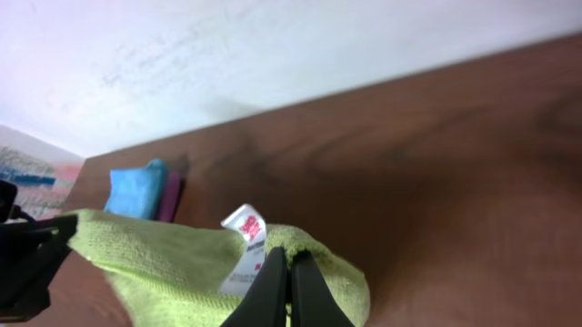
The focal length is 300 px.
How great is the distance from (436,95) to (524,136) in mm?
94

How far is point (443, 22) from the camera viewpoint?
30.2 centimetres

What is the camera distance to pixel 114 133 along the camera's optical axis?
0.75 metres

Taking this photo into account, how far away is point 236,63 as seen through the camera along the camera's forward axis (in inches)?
16.86

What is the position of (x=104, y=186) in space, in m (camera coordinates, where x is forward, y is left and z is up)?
(0.728, 0.458, -0.061)

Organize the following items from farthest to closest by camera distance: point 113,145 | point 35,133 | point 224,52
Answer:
point 35,133 > point 113,145 > point 224,52

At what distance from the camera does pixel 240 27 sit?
1.222 feet

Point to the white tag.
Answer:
[250, 262]

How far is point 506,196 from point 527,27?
17.1cm

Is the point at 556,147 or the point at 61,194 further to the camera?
the point at 61,194

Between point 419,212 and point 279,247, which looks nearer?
point 279,247

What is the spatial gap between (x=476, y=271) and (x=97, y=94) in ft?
2.27

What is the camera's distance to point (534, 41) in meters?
0.29

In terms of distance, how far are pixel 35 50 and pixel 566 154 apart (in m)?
0.75

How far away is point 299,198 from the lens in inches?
14.50

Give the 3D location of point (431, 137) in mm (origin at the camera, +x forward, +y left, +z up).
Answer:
(304, -148, 25)

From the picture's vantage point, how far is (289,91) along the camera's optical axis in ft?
1.48

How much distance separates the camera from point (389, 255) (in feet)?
0.92
